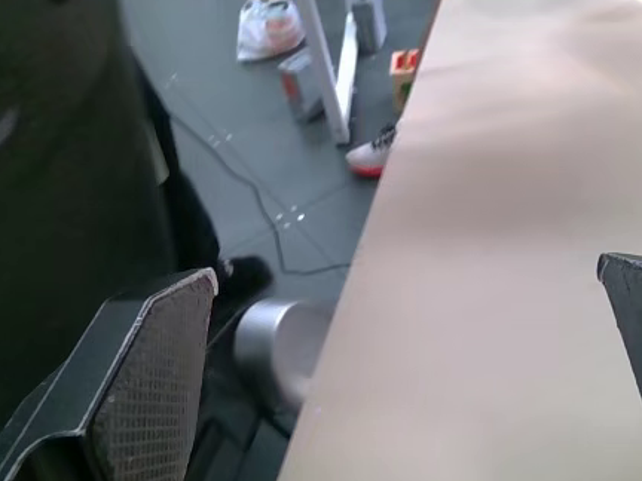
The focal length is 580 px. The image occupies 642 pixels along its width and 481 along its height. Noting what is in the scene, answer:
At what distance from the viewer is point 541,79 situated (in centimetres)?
42.4

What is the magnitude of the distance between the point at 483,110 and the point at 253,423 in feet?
0.95

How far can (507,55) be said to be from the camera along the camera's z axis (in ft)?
1.50

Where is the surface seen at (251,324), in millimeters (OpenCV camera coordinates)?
(-56, 67, 467)

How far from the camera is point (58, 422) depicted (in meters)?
0.06

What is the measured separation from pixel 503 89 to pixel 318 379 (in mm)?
266

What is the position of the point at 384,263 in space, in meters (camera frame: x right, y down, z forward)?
(0.037, 0.014, 0.340)

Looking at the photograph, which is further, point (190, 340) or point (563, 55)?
point (563, 55)

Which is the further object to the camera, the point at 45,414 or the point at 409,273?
the point at 409,273

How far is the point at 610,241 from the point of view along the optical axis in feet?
1.01

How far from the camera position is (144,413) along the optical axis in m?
0.07

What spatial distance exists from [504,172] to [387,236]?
0.292ft

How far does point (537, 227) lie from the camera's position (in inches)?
12.95

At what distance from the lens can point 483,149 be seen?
0.39 m

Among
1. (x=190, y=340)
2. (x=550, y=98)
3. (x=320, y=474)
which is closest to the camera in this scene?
(x=190, y=340)

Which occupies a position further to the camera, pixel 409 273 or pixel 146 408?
pixel 409 273

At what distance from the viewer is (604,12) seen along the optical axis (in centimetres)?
46.2

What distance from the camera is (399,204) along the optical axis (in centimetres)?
37.3

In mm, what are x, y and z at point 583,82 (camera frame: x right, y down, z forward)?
(191, -116, 410)

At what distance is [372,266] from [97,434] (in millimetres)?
283

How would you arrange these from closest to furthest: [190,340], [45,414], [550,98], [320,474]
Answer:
[45,414]
[190,340]
[320,474]
[550,98]

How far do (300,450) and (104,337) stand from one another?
0.22m
